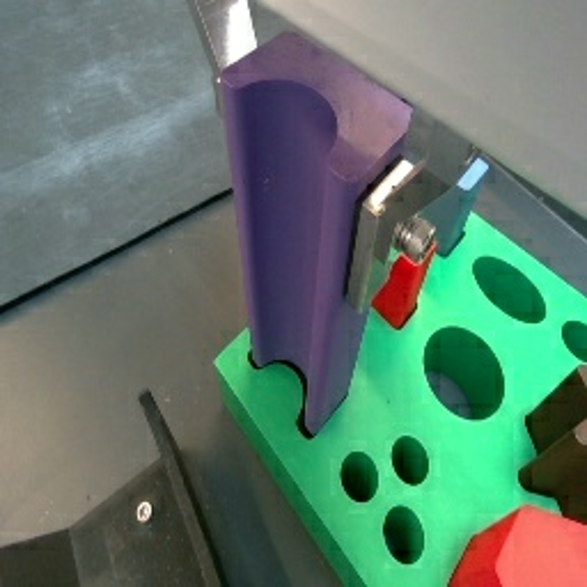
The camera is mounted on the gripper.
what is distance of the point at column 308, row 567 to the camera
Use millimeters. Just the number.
227
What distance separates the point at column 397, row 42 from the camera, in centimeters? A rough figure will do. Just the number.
7
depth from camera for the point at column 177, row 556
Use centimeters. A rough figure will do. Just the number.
22
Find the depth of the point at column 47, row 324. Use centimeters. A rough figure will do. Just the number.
31
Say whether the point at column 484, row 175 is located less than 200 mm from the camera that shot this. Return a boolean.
False
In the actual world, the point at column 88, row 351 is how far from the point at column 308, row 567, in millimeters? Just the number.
216
